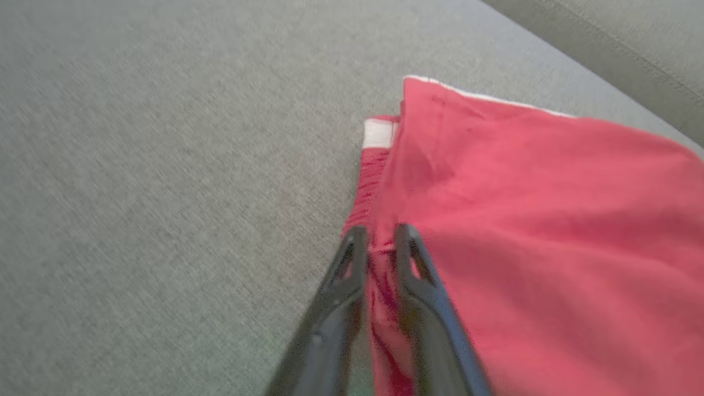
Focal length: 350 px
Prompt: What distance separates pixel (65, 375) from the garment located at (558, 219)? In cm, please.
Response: roughly 20 cm

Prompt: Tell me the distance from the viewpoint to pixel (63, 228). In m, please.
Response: Around 0.16 m.

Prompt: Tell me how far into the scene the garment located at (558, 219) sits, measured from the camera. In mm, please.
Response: The garment located at (558, 219) sits about 126 mm away.

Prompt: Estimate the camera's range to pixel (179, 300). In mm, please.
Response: 150 mm, roughly.

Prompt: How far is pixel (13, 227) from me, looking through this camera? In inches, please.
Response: I'd estimate 6 in.

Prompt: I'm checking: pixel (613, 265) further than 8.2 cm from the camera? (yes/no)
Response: Yes

